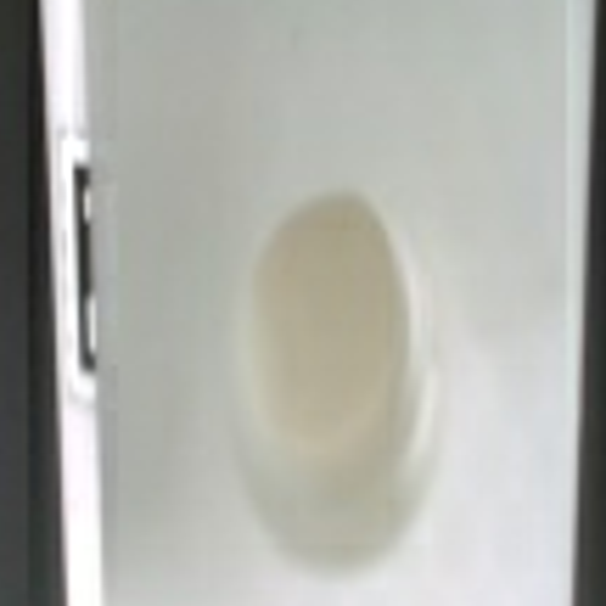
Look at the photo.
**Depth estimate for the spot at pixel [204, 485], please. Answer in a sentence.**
The camera depth at the spot at pixel [204, 485] is 10 cm.

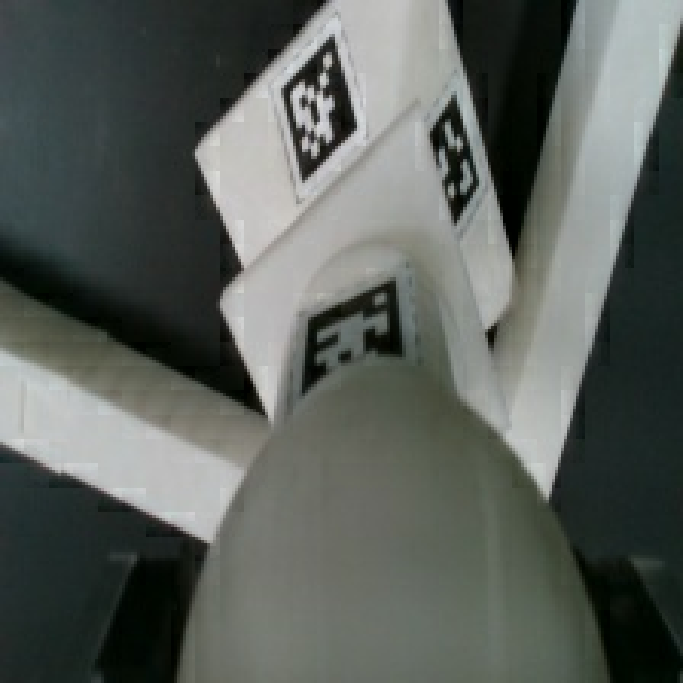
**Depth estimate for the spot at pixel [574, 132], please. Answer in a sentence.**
The camera depth at the spot at pixel [574, 132] is 16 cm.

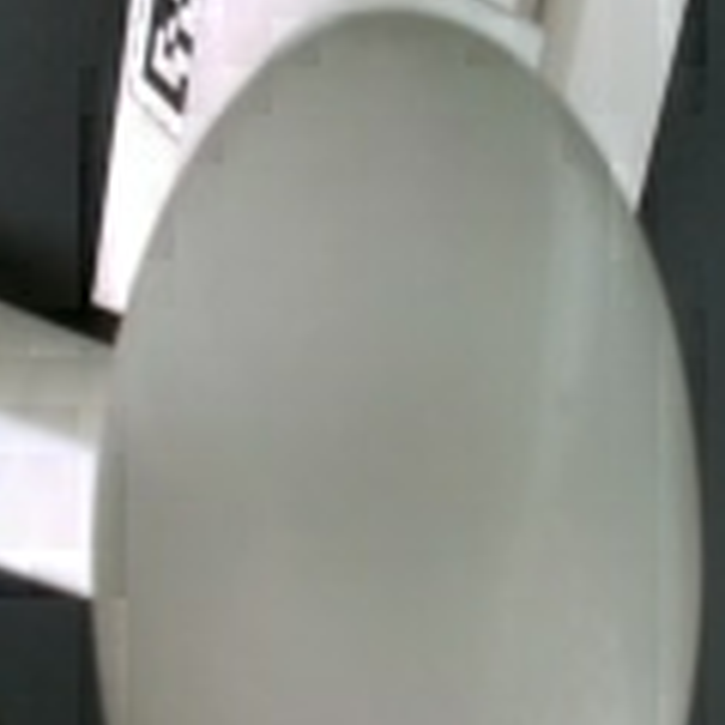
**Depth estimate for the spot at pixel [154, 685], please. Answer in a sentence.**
The camera depth at the spot at pixel [154, 685] is 9 cm.

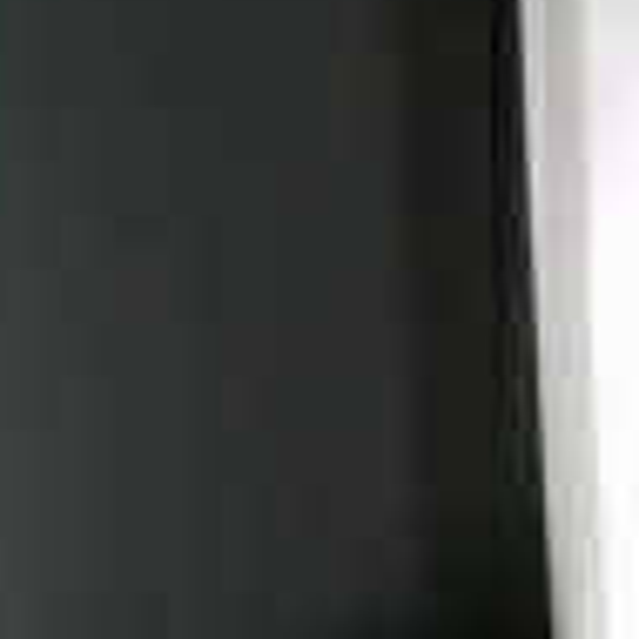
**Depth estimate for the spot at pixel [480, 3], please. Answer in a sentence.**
The camera depth at the spot at pixel [480, 3] is 15 cm.

